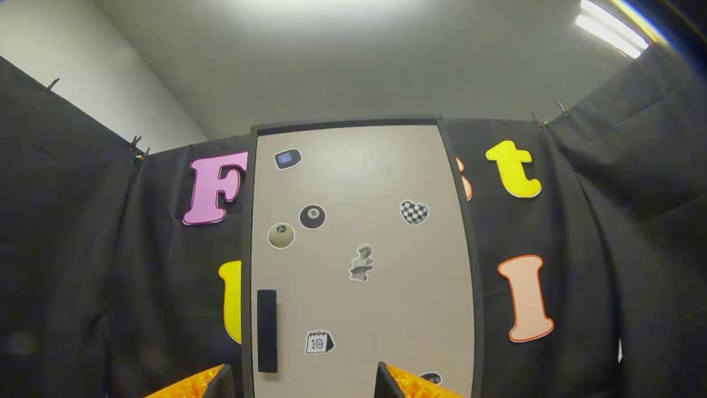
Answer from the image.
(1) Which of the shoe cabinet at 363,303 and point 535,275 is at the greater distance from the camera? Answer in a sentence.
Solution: In this photo, of the shoe cabinet at 363,303 and point 535,275, the more distant one is point 535,275.
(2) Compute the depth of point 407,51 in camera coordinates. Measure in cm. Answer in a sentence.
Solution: The distance between the lens and point 407,51 is 179.4 cm.
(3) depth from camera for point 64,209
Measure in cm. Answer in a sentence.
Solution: From the lens, point 64,209 is about 67.4 cm away.
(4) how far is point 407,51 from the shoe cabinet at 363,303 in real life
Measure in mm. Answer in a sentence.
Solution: As the crow flies, the shoe cabinet at 363,303 to point 407,51 is 1973 mm.
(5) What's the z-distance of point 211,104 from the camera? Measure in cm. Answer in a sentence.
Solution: Point 211,104 appears at a camera distance of 213.6 cm.
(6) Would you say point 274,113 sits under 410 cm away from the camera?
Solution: Yes.
